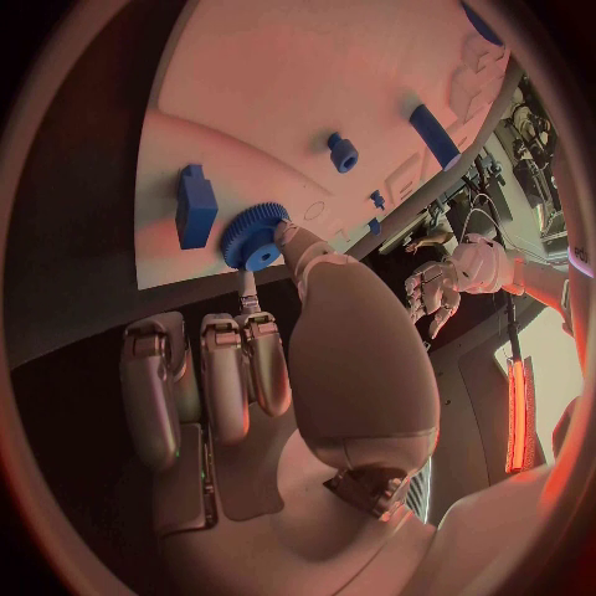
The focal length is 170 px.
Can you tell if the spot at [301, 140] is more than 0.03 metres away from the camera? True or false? true
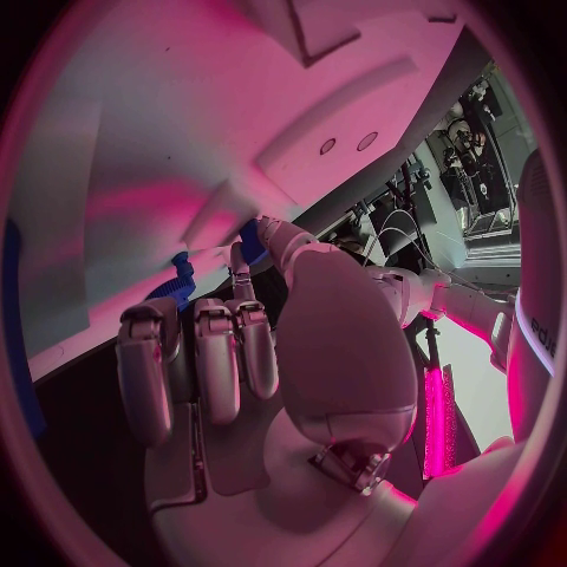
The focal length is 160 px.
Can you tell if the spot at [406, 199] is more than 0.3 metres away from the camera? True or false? true
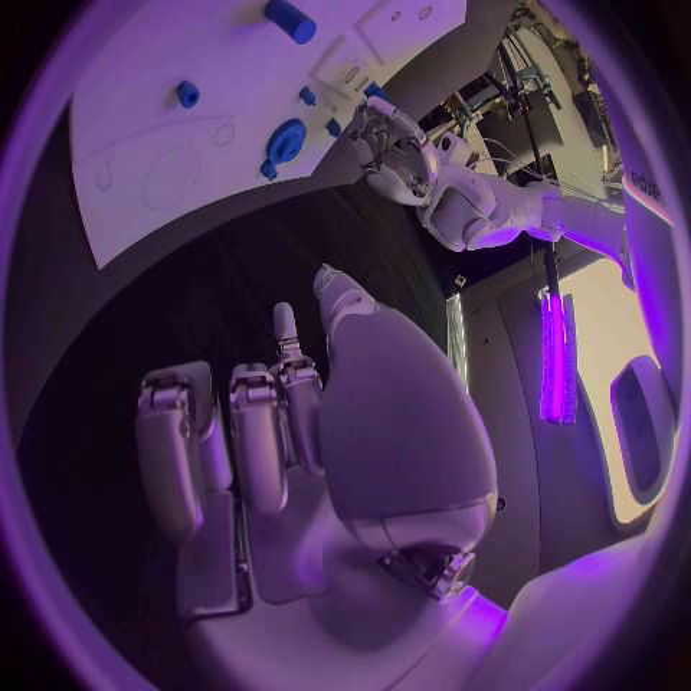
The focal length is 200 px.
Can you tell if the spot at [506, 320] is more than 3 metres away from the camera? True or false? false
